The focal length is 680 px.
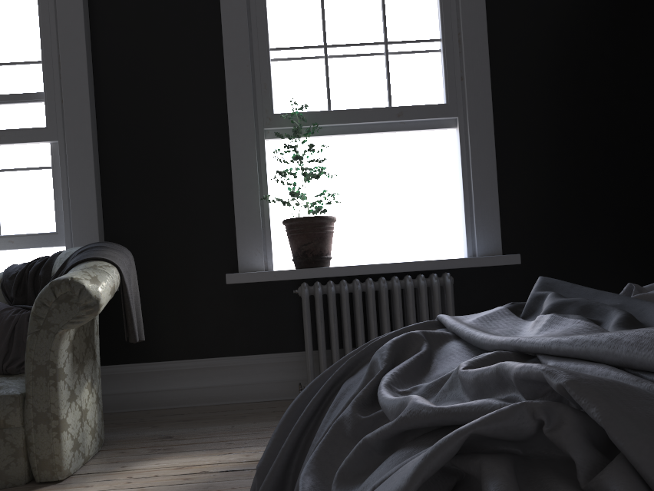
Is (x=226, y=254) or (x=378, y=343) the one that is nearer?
(x=378, y=343)

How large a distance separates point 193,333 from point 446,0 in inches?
116

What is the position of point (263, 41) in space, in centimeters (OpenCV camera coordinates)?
(-44, -141, 478)

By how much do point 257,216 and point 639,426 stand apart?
4.02 metres

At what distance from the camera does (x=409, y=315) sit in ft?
14.7

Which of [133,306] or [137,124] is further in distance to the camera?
[137,124]

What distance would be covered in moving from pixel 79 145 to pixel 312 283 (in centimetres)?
186

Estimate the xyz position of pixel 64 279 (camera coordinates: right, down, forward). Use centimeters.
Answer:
(-120, 15, 309)

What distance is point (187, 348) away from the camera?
4776 mm

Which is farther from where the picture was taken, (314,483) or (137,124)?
(137,124)

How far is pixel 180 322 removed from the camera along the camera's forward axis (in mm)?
4782

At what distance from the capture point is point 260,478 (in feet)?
6.89

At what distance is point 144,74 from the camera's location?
190 inches

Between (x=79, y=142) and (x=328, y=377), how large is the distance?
317cm

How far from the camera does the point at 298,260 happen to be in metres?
4.58

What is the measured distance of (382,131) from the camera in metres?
4.85

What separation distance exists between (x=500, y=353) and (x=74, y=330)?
2465 mm

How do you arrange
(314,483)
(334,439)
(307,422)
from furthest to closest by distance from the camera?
(307,422) > (334,439) > (314,483)

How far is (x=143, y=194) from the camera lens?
15.8 feet

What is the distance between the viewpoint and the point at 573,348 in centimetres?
118

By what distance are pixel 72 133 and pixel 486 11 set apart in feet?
9.96

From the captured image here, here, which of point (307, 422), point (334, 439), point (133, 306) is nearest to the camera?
point (334, 439)

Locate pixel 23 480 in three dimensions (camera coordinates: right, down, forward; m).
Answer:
(-1.39, 1.08, 3.07)
